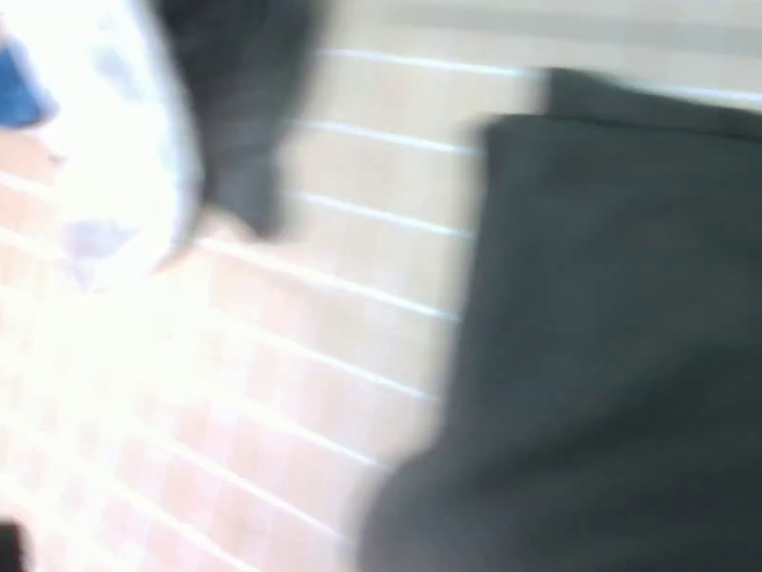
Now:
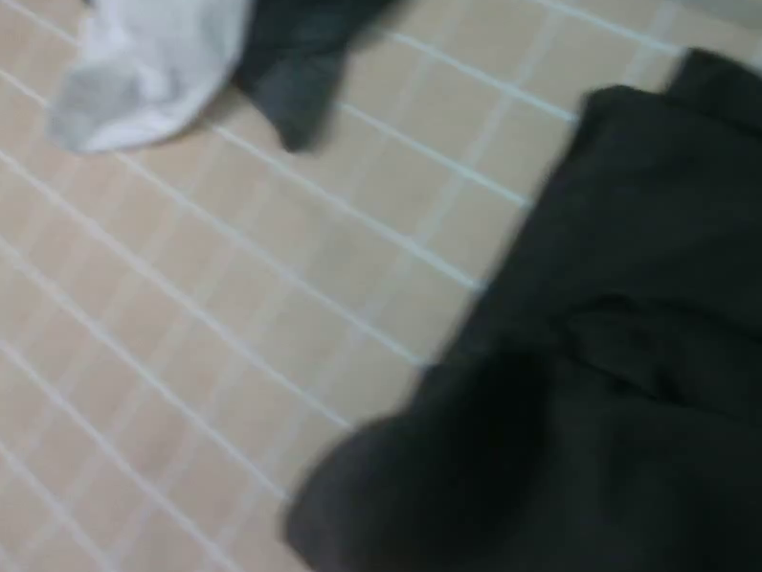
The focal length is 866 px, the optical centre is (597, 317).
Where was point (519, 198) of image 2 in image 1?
[464, 233]
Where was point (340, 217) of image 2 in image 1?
[322, 284]
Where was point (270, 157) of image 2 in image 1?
[258, 253]
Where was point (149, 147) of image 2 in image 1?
[162, 269]
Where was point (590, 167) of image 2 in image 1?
[511, 184]
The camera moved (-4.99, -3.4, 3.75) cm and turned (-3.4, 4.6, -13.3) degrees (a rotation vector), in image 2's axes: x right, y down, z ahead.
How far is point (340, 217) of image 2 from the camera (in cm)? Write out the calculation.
In image 1: (322, 284)
Lens distortion: small
With the camera's turn undone = (322, 284) rotated by (3.4, -4.6, 13.3) degrees = (264, 158)
Disparity in x = 264 − 340 = -76 px
Pixels from centre = 264 − 597 = -333 px
Depth = (focal length × move right − pixels from centre × move ahead) / disparity = (866 × (-4.99) − (-333) × 3.75) / (-76) = (-4321.34 − (-1248.75)) / (-76) = -3072.59 / (-76) = 40.4 cm
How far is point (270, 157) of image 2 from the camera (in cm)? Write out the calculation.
In image 1: (258, 253)
Lens distortion: small
With the camera's turn undone = (258, 253) rotated by (3.4, -4.6, 13.3) degrees = (203, 110)
Disparity in x = 203 − 270 = -67 px
Pixels from centre = 203 − 597 = -394 px
Depth = (focal length × move right − pixels from centre × move ahead) / disparity = (866 × (-4.99) − (-394) × 3.75) / (-67) = (-4321.34 − (-1477.5)) / (-67) = -2843.84 / (-67) = 42.4 cm
